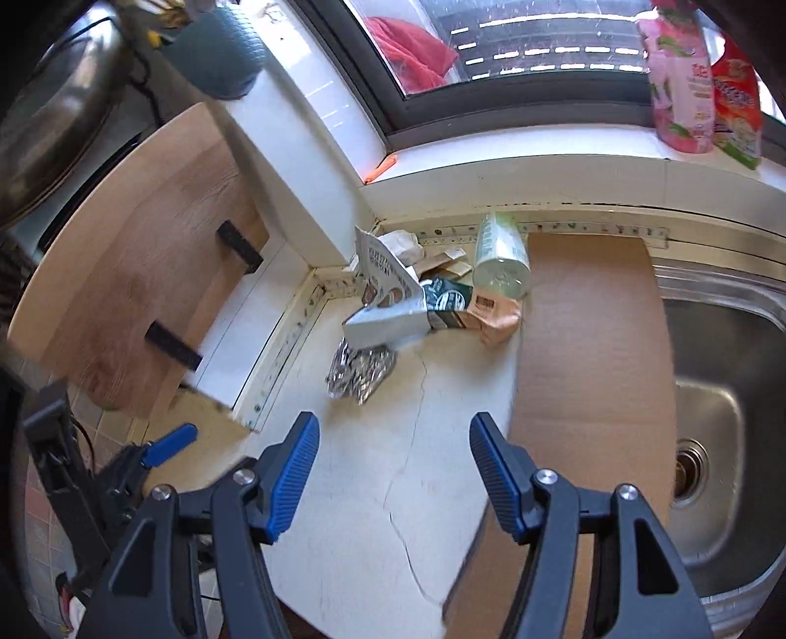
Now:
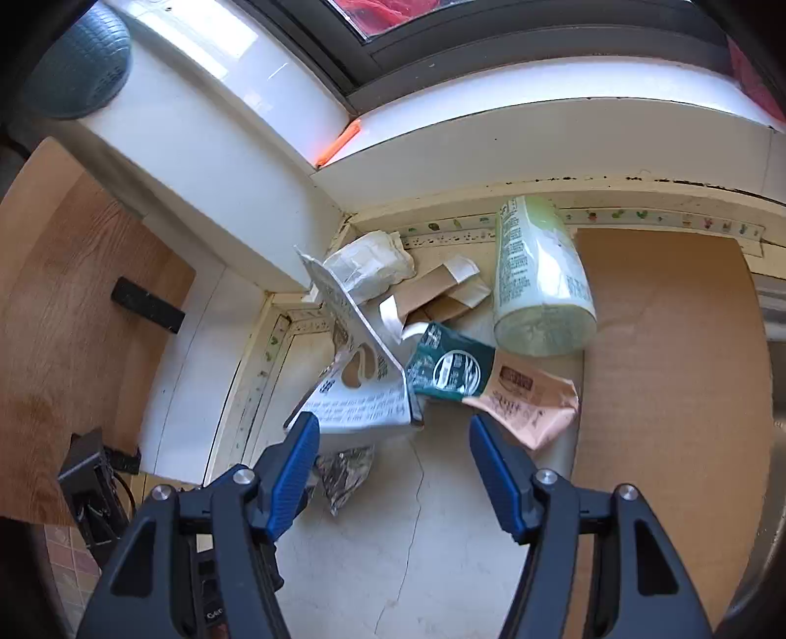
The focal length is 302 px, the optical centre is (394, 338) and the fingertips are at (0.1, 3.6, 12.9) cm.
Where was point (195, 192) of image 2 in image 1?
[290, 178]
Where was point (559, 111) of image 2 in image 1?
[526, 163]
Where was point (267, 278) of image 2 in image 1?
[317, 252]
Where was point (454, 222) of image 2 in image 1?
[452, 229]
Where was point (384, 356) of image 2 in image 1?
[410, 284]
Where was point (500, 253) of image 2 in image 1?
[478, 243]
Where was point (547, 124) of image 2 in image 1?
[517, 170]
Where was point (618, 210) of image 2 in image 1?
[556, 223]
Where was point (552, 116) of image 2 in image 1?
[521, 166]
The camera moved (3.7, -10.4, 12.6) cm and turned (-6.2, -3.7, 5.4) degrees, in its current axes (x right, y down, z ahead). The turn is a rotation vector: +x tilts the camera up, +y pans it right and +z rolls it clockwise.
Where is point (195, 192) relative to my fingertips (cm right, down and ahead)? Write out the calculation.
Same point in image 1: (290, 178)
Lens distortion: too large to triangulate
Depth by eye ≈ 19.4 cm
Right of the camera ≈ -17.0 cm
Down from the camera ≈ -12.4 cm
Offset = (right, down, depth) − fingertips = (-17.0, -12.4, 19.4) − (0.1, 3.6, 12.9) = (-17.1, -16.0, 6.5) cm
Between the fingers? no
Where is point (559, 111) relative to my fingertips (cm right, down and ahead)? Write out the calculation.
Same point in image 1: (526, 163)
Lens distortion: too large to triangulate
Depth by eye ≈ 14.0 cm
Right of the camera ≈ 11.5 cm
Down from the camera ≈ -15.7 cm
Offset = (right, down, depth) − fingertips = (11.5, -15.7, 14.0) − (0.1, 3.6, 12.9) = (11.4, -19.3, 1.1) cm
Between the fingers? no
